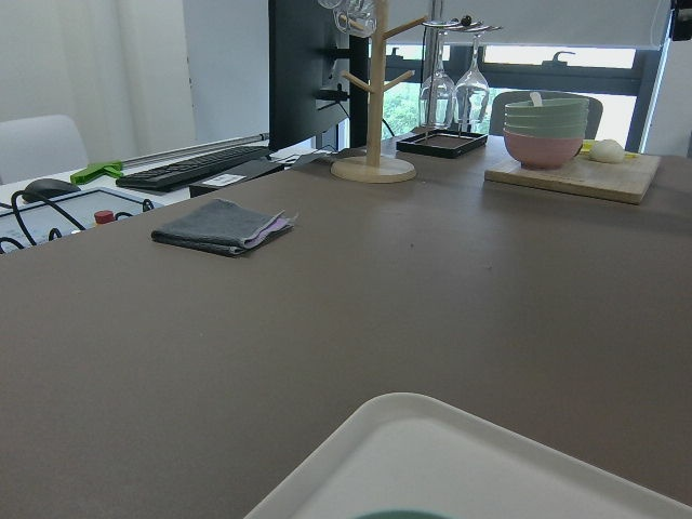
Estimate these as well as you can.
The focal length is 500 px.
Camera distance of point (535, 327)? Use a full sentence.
The camera is separated from point (535, 327) by 414 millimeters.
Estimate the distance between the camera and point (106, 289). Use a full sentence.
From the viewpoint of this photo, point (106, 289) is 461 millimeters away.
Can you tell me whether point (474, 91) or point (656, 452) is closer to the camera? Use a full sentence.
Of point (474, 91) and point (656, 452), the shallower in depth is point (656, 452).
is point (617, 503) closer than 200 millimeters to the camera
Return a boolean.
False
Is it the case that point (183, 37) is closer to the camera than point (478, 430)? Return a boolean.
False
